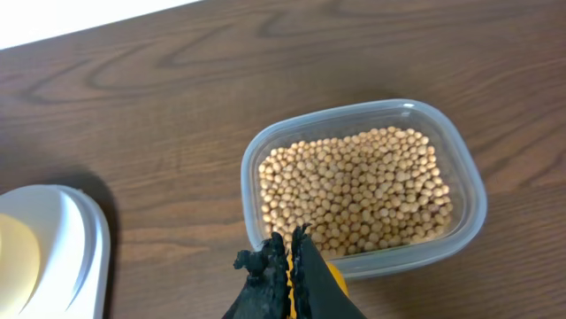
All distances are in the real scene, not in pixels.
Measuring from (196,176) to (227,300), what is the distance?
0.123 m

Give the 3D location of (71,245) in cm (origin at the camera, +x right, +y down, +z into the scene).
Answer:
(-18.1, 7.5, 24.6)

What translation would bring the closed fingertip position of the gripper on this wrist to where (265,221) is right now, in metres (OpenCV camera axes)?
(-0.010, 0.010, 0.110)

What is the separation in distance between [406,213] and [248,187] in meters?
0.116

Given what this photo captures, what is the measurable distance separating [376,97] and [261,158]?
160 millimetres

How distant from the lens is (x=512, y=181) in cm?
25.6

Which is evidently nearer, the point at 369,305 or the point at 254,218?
the point at 254,218

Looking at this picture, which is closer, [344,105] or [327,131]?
[327,131]

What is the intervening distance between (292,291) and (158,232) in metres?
0.249

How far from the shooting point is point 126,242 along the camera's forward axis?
279mm

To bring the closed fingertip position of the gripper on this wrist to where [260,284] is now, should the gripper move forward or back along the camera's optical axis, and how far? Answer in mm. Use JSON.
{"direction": "back", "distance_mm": 26}

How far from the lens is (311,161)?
0.756 feet

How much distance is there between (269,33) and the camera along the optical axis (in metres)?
0.370

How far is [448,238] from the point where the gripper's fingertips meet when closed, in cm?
13.5

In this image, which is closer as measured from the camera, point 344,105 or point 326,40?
point 344,105

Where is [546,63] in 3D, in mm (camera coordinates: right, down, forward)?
(283, -100, 302)

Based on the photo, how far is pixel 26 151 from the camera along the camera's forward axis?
1.125ft

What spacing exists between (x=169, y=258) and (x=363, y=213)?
0.182 metres

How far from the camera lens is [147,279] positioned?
262 millimetres

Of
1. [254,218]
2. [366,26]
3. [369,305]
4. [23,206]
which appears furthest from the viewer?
[366,26]

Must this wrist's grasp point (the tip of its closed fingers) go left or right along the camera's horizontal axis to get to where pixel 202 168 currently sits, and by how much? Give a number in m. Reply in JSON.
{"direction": "left", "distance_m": 0.081}

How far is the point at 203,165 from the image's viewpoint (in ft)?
0.994

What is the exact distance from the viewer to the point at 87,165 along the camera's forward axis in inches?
12.71

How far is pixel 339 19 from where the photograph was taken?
365mm

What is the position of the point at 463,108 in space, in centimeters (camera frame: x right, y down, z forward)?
(18.9, -5.0, 29.2)

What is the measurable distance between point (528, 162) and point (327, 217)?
0.206m

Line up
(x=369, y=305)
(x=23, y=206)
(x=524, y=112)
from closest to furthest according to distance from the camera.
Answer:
(x=369, y=305) < (x=23, y=206) < (x=524, y=112)
